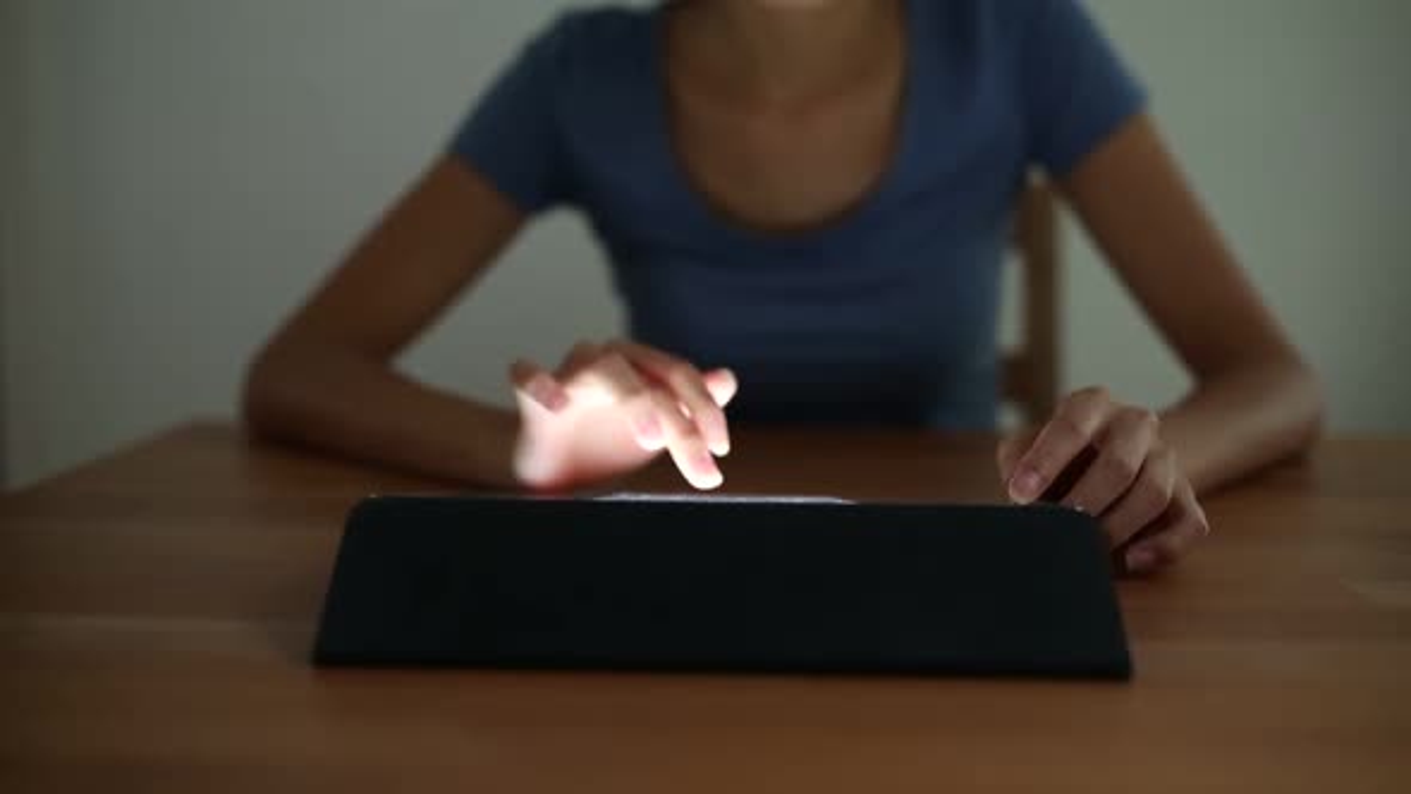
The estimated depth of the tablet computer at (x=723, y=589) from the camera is 25.8 inches.
